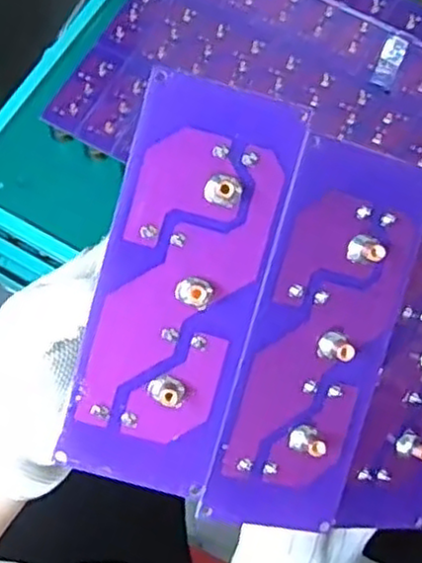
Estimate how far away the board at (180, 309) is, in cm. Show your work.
Edge pixels: (231, 87), (128, 483)
True span ≈ 13.9 cm
Span in pixels = √((231 - 128)² + (483 - 87)²) = 409 px
Focal length ≈ 710 px
Distance = focal length × true span / span in pixels = 710 × 13.9 / 409 = 24.1 cm
